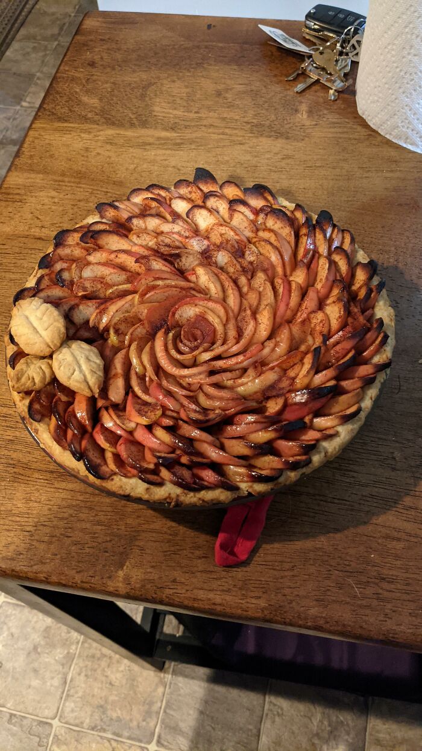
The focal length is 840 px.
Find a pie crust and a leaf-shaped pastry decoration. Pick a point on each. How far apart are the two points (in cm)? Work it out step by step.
Pie crust: pixel (212, 495), depth: about 49.6 cm
Leaf-shaped pastry decoration: pixel (79, 367), depth: about 50.1 cm
Gap in the image plane: about 10.9 cm
Depth gap = 50.1 - 49.6 = 0.5 cm
Total distance = sqrt(gap in the image plane^2 + depth gap^2) = sqrt(10.9^2 + 0.5^2) = 10.9 cm
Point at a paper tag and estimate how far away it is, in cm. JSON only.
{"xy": [286, 40], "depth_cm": 81.5}
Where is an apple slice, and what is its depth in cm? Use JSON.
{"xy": [250, 474], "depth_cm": 49.5}
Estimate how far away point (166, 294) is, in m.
0.54
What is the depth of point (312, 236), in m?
0.56
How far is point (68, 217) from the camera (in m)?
0.72
